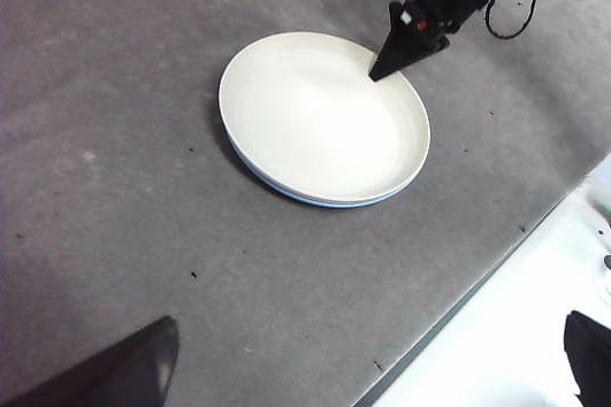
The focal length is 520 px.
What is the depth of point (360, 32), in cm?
63.9
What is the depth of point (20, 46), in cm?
47.1
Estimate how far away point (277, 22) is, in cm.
60.1
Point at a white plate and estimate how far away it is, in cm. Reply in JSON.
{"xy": [337, 138], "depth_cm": 51.7}
